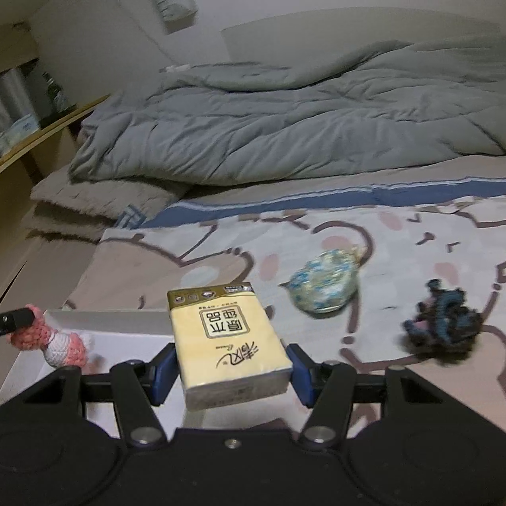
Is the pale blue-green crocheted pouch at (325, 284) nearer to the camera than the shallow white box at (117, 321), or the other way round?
The pale blue-green crocheted pouch.

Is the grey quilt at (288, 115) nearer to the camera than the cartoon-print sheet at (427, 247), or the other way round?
The cartoon-print sheet.

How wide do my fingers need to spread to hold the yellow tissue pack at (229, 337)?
4 cm.

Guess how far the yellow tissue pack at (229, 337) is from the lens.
13 cm.

